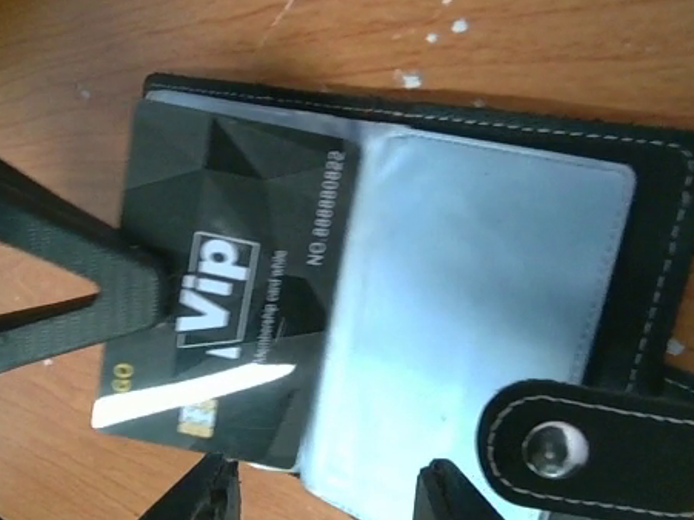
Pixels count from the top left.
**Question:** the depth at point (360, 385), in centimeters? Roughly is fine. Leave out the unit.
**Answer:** 14

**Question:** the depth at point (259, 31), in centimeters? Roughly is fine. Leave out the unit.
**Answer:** 16

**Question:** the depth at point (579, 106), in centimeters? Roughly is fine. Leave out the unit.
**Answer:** 12

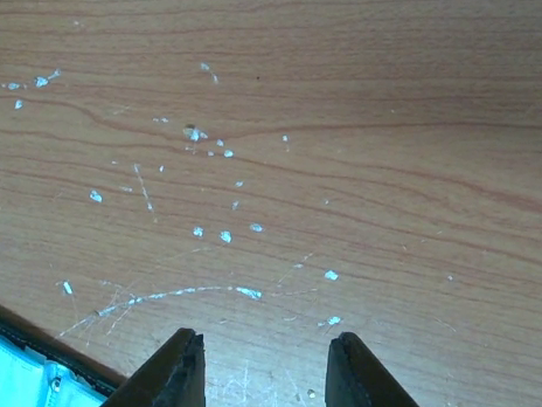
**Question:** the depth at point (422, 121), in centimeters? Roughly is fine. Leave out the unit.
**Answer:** 16

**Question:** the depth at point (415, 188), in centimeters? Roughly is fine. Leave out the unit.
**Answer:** 17

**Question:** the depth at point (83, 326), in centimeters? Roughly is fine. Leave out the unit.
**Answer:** 21

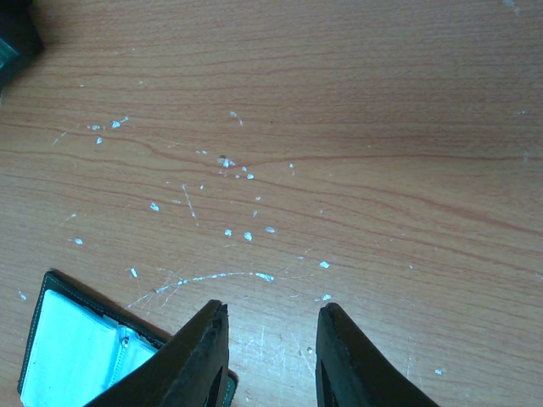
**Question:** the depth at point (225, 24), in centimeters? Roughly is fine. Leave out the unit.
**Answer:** 18

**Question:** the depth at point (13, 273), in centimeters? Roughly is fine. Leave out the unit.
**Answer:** 25

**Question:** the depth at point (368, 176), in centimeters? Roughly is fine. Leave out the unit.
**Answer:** 17

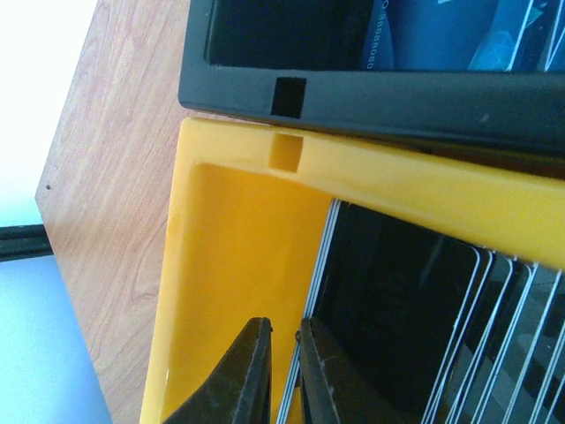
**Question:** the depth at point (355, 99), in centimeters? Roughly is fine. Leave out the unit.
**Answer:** 6

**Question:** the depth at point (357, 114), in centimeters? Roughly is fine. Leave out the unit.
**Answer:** 6

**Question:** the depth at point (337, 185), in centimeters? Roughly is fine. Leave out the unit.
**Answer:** 7

